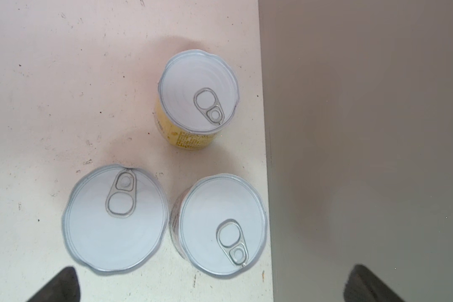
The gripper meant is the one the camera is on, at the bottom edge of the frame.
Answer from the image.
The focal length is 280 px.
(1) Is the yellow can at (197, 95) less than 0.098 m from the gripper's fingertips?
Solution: No
